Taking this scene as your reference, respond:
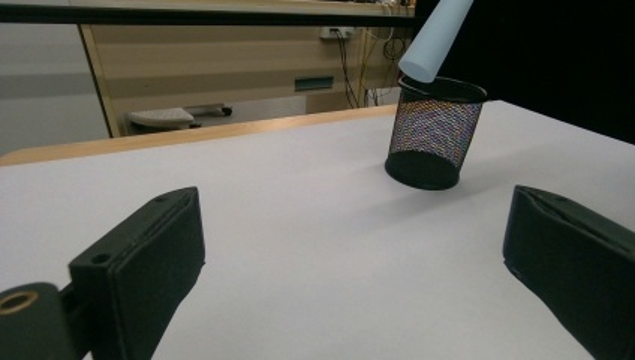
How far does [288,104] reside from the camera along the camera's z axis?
225.4 centimetres

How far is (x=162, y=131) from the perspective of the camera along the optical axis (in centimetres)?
179.9

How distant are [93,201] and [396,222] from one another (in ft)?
0.88

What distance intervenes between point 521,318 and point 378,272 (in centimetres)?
9.5

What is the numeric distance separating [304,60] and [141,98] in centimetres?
71.2

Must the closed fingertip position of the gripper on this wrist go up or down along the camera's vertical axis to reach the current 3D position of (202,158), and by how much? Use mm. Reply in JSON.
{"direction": "up", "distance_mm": 32}

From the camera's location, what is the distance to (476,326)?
201 millimetres

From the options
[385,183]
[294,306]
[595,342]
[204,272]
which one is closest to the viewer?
[595,342]

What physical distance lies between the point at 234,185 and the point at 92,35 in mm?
1149

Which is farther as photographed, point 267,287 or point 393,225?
point 393,225

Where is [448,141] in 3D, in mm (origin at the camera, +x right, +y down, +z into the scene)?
(127, -37, 317)

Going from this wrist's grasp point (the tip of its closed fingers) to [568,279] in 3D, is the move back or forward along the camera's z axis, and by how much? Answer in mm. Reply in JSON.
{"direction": "back", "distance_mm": 41}

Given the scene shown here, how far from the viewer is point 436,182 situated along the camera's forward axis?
0.34 metres

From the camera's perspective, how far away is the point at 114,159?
356 millimetres

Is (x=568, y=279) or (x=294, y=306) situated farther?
(x=294, y=306)

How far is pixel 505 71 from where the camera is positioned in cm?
109.3

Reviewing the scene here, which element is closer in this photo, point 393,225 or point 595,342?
point 595,342

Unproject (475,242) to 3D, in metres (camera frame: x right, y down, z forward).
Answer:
(0.132, 0.052, 0.271)

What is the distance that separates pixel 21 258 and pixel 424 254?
0.959 ft

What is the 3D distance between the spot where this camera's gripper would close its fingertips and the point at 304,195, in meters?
0.20

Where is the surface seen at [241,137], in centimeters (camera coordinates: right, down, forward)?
(-10.0, -5.6, 42.7)

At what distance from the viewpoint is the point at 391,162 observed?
359mm

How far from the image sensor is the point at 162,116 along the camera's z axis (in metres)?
1.77

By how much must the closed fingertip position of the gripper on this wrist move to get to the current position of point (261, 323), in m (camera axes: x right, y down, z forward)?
(-0.044, 0.078, 0.081)

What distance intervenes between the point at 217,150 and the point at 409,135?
0.724 ft

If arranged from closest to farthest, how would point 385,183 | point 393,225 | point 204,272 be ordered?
point 204,272 → point 393,225 → point 385,183

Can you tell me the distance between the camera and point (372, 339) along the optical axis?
0.621 feet
